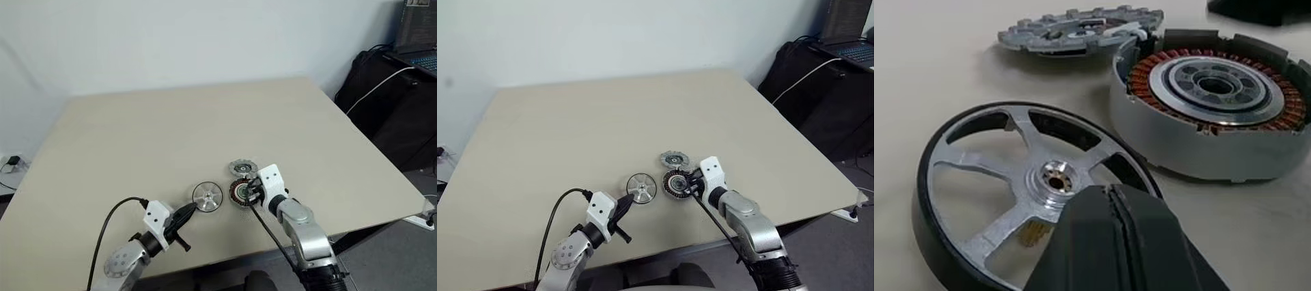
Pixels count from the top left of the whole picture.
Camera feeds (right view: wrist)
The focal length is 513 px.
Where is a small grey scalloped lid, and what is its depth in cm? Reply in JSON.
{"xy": [1076, 31], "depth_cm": 24.9}
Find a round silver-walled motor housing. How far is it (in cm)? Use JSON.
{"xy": [1216, 100], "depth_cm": 20.0}
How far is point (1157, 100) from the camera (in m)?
0.200
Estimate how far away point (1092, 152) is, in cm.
16.6
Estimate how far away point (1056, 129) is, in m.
0.179
